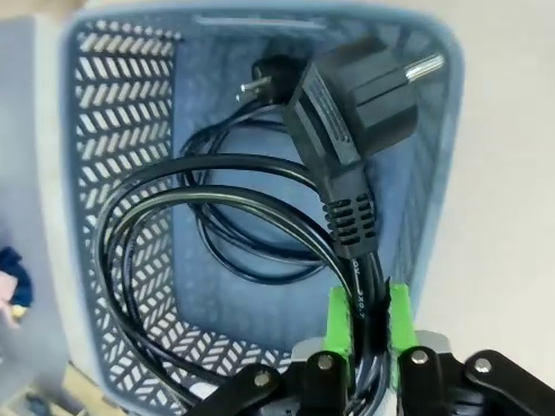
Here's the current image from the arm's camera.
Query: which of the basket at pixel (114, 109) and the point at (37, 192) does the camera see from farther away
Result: the point at (37, 192)
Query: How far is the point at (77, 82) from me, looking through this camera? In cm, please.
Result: approx. 22.7 cm
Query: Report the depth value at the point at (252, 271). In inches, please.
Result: approx. 14.2 in
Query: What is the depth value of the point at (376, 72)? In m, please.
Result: approx. 0.104 m
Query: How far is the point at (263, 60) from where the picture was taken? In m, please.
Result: approx. 0.274 m
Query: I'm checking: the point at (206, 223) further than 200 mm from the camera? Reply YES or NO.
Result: YES
